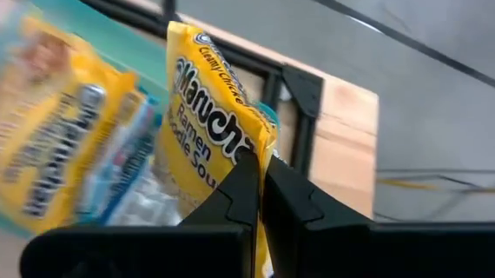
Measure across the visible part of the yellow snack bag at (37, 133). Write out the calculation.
True span ≈ 13.2 cm
Edges: (1, 212), (82, 40)
Span in the image = √((82 - 1)² + (212 - 40)²) = 190 px
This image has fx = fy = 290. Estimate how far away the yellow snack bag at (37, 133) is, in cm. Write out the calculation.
Depth = focal length × true span / span in the image = 290 × 13.2 / 190 = 20.1 cm
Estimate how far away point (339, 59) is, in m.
1.64
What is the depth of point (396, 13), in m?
1.92
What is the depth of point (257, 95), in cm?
36.1
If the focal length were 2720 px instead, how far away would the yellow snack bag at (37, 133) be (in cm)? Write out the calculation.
Depth = focal length × true span / span in the image = 2720 × 13.2 / 190 = 189.0 cm
